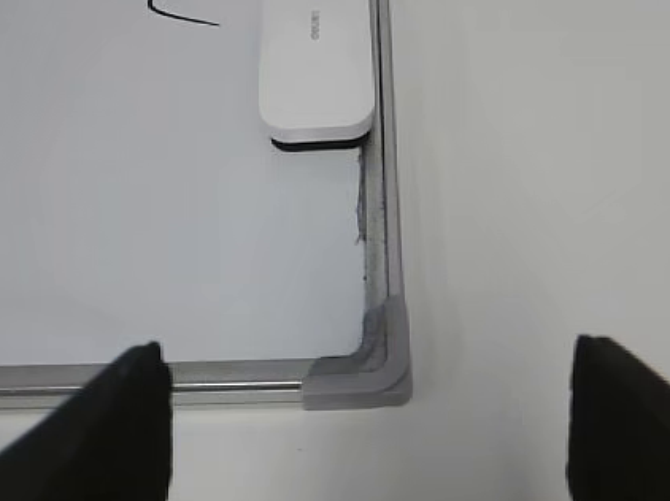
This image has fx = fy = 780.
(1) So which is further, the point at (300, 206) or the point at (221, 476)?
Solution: The point at (300, 206)
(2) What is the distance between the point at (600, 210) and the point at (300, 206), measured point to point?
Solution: 15.4 cm
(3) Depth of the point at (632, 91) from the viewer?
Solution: 43.7 cm
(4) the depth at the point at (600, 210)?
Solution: 39.3 cm
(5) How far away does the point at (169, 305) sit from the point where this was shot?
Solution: 37.1 cm
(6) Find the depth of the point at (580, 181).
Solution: 40.4 cm
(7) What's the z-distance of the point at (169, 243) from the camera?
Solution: 39.1 cm
